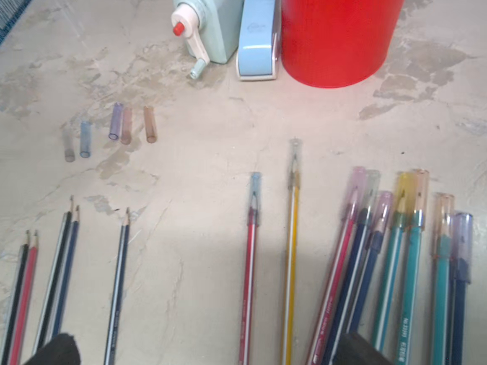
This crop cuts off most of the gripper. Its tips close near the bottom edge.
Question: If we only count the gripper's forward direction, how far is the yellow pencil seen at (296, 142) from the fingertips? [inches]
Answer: 7.7 in.

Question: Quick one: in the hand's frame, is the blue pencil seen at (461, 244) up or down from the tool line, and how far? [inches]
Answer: Down: 1.1 in.

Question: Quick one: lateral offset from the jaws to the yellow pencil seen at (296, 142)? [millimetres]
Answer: Right: 82 mm.

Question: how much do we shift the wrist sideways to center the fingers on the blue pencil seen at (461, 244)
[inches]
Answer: Right: 6.9 in.

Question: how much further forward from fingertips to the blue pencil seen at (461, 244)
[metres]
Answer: 0.099 m.

